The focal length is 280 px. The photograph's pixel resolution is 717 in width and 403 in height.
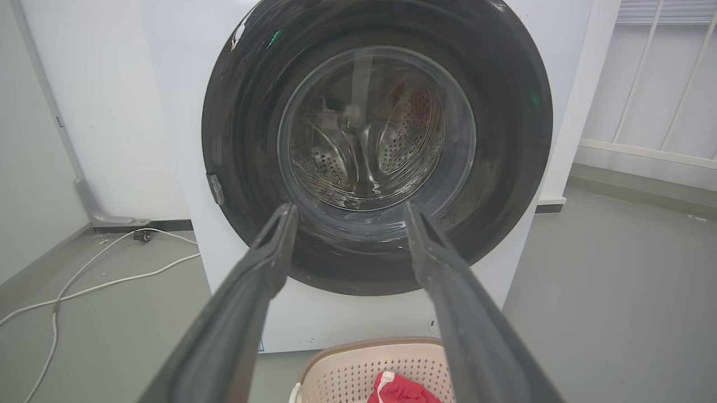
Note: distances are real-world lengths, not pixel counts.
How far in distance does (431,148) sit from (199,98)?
36.5cm

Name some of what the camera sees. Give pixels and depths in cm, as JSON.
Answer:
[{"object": "door", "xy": [241, 140], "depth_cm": 37.9}]

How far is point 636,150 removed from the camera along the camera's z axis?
141.7 centimetres

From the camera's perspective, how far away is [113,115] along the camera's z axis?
2.923ft

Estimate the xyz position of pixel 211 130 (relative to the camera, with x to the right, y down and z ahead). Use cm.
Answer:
(-19.2, -8.5, 36.0)

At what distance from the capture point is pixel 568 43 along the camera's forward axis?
0.38m

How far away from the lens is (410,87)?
42.1 centimetres

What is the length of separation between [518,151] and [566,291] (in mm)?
669

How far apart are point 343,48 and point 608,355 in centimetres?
88.3

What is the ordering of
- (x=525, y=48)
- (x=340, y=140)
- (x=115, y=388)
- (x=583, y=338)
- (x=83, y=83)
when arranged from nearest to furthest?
(x=525, y=48) → (x=340, y=140) → (x=115, y=388) → (x=583, y=338) → (x=83, y=83)

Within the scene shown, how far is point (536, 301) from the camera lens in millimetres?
773

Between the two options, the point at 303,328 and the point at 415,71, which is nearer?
the point at 415,71

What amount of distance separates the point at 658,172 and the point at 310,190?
1.97 meters

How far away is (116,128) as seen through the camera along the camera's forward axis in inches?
35.84

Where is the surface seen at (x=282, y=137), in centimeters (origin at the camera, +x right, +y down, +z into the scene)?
(-11.3, -8.6, 41.5)

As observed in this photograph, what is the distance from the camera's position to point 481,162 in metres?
0.41

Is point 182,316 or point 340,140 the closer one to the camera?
point 340,140

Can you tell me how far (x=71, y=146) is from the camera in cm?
92.0
